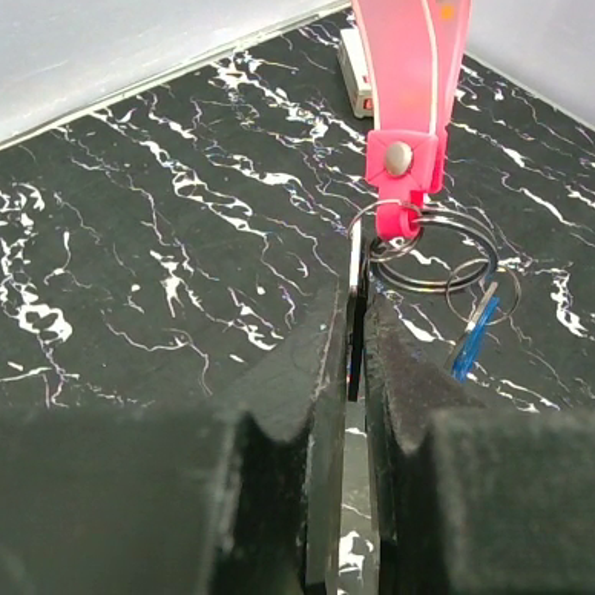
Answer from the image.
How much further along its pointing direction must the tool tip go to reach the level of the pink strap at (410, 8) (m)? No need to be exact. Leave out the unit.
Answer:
0.03
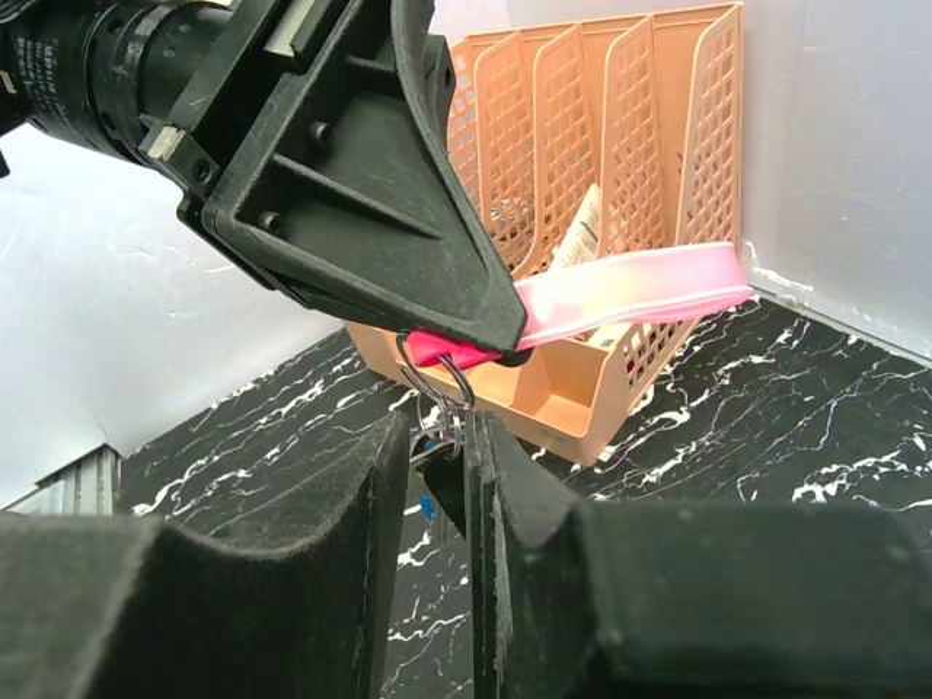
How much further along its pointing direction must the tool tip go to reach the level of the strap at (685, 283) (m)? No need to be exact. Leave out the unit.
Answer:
0.03
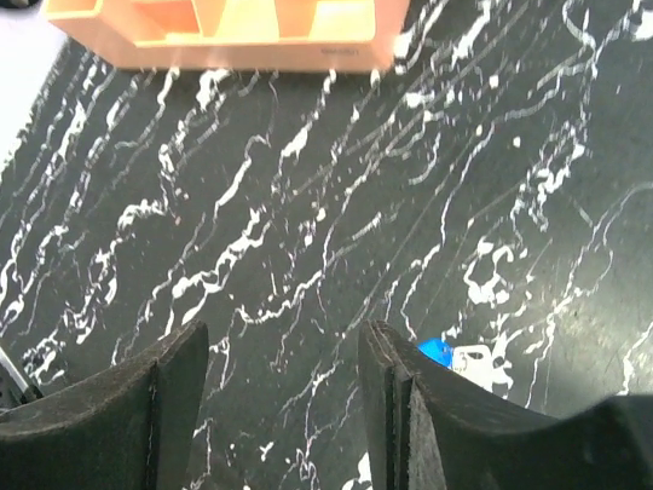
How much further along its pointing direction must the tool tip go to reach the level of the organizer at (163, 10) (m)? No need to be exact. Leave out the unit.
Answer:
0.38
